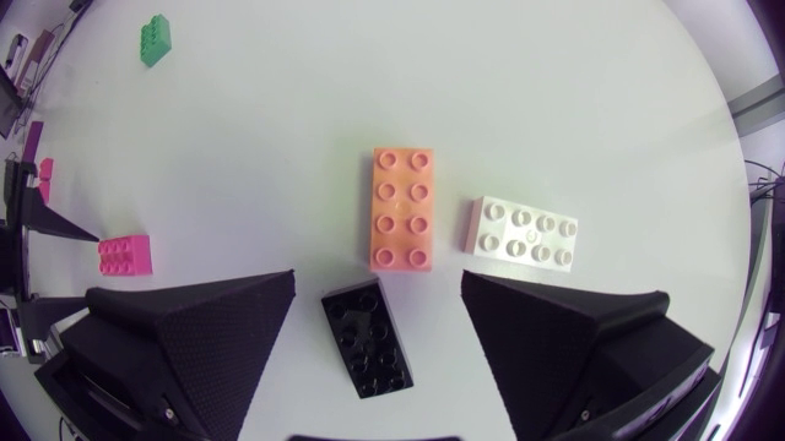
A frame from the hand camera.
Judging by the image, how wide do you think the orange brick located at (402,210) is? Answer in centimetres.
Approx. 3.1 centimetres.
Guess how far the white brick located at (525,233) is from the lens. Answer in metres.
Approx. 0.133 metres.
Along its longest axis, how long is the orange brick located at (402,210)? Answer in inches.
Approx. 2.4 inches.
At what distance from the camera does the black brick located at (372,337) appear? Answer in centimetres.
Approx. 13.0 centimetres.
